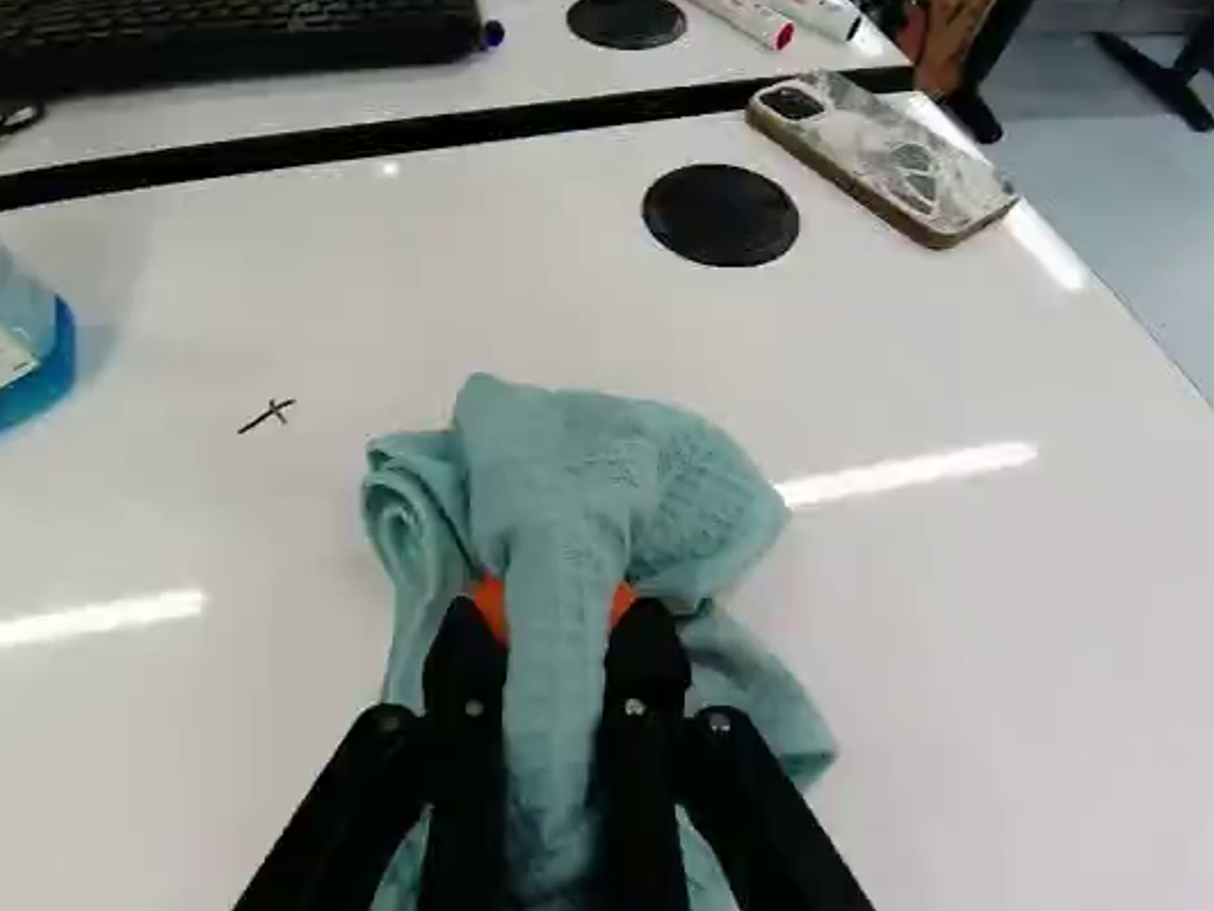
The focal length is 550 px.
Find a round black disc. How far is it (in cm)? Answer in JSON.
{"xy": [722, 218], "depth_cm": 31.1}
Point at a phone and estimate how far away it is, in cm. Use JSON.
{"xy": [884, 156], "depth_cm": 32.6}
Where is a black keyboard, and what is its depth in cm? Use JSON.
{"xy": [165, 37], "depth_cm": 33.7}
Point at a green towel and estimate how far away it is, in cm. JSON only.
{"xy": [585, 482], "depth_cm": 14.8}
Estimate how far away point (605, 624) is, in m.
0.127
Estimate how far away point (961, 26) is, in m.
1.539
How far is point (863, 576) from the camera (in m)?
0.214
